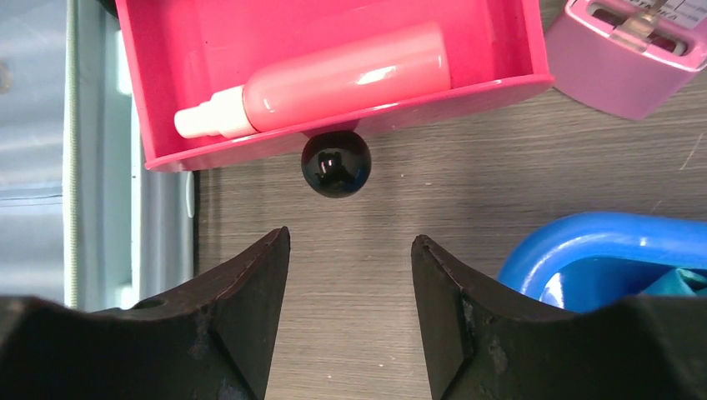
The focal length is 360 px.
Give three numbers, x, y, z, in centimetres: the position of the black knob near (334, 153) relative to the camera, with axes x right, y down, z forward. [-0.9, -1.9, 14.7]
Report x, y, z in centimetres for the bottle, relative to the camera, with axes x right, y down, z forward. [1.1, -5.1, 14.0]
